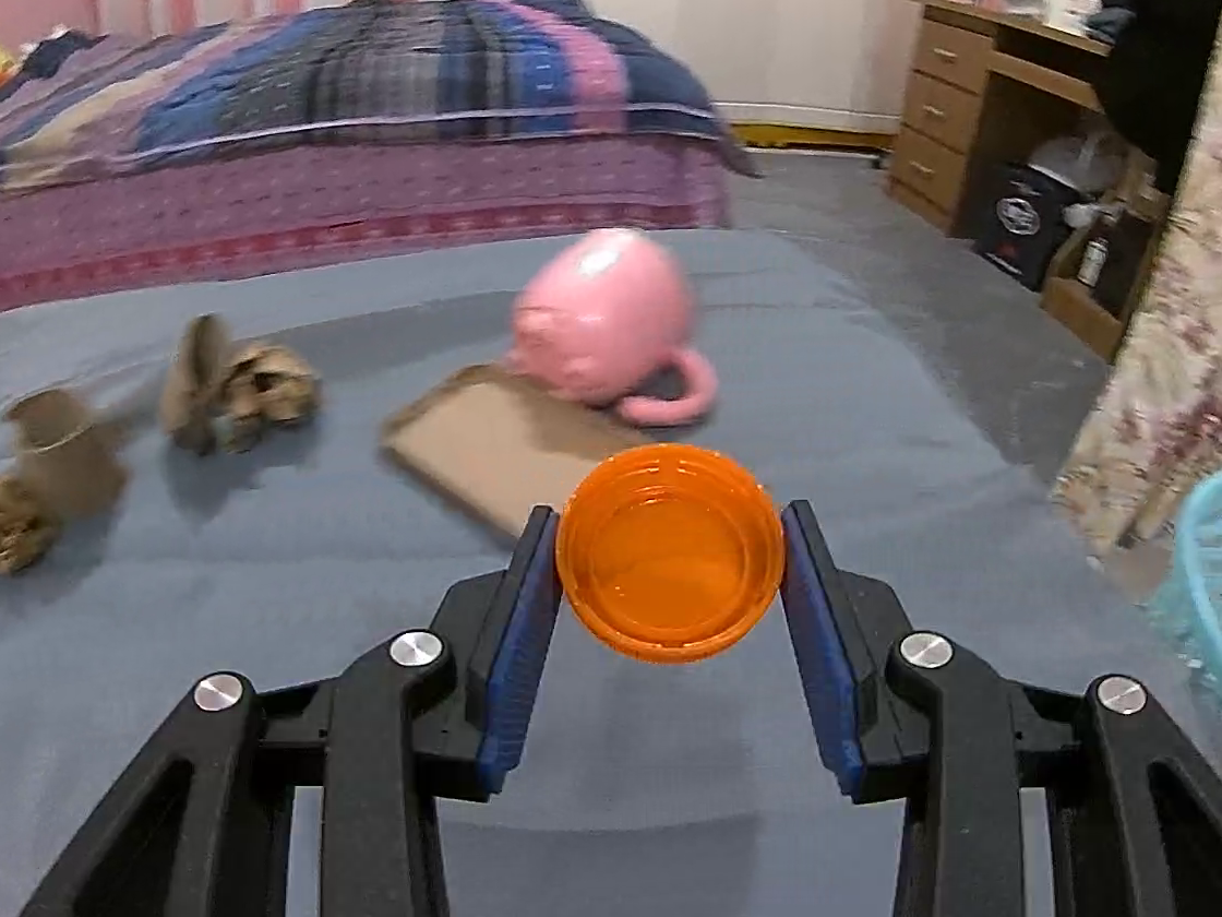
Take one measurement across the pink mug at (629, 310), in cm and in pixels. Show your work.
Physical size ≈ 8.6 cm
Edge pixels: (593, 408), (655, 241)
Apparent size = √((655 − 593)² + (408 − 241)²) = 178 px
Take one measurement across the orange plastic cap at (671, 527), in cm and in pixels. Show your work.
Physical size ≈ 3.9 cm
Edge pixels: (671, 443), (671, 664)
Apparent size = 664 − 443 = 221 px
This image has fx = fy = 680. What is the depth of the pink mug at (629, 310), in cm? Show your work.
Distance = focal length × physical size ÷ apparent size = 680 × 8.6 ÷ 178 = 32.9 cm
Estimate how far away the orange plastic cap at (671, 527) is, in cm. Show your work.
Distance = focal length × physical size ÷ apparent size = 680 × 3.9 ÷ 221 = 12.0 cm
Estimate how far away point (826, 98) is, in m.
2.576
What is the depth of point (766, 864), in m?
0.160
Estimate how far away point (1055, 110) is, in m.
1.745
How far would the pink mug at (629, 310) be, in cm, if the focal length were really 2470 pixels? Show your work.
Distance = focal length × physical size ÷ apparent size = 2470 × 8.6 ÷ 178 = 119.3 cm
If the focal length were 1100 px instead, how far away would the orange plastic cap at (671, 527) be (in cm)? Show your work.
Distance = focal length × physical size ÷ apparent size = 1100 × 3.9 ÷ 221 = 19.4 cm
